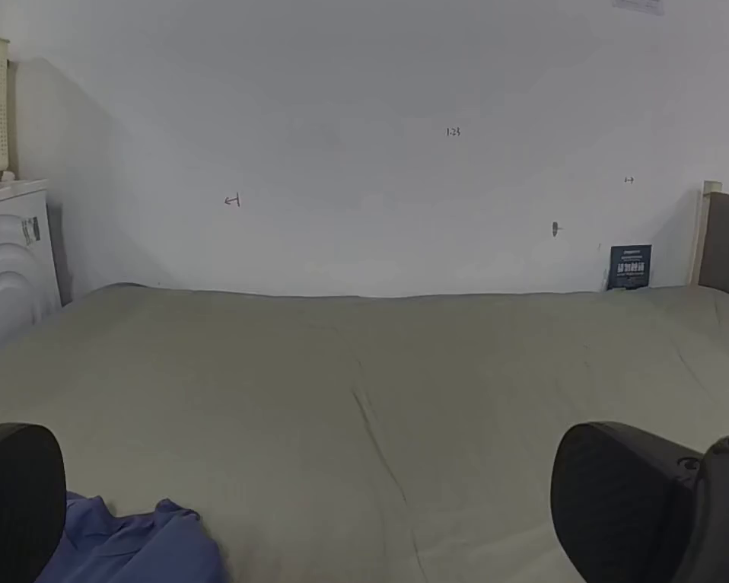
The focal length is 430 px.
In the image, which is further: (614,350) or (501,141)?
(501,141)

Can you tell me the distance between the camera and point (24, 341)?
0.794 m

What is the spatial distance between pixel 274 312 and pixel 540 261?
2.713 feet

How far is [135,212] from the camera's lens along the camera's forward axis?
3.994 feet

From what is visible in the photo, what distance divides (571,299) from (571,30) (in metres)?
0.809

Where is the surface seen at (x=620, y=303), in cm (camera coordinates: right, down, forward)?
(74.5, 6.0, 113.6)

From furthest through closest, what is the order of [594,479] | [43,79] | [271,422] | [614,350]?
[43,79] → [614,350] → [271,422] → [594,479]

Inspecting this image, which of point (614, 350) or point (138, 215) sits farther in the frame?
point (138, 215)

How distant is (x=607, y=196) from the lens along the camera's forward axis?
1.242m

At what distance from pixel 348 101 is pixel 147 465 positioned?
101.8 centimetres

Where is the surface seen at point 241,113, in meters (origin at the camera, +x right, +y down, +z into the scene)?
(-0.349, -0.506, 1.128)

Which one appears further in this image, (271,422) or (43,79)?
(43,79)

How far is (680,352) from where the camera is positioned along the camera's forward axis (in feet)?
2.737

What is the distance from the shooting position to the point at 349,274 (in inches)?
51.08

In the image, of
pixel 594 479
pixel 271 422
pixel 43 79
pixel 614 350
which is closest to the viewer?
pixel 594 479

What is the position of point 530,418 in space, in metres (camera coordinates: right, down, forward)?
(0.281, 0.220, 0.688)

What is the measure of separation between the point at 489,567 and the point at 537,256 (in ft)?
3.425

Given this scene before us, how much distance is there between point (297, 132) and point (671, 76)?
1276 millimetres

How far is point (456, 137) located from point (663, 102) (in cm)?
76.8

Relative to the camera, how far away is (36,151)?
1130 mm

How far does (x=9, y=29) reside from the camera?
96.6cm

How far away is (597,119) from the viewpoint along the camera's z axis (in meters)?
1.159

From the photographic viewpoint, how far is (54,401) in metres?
0.633
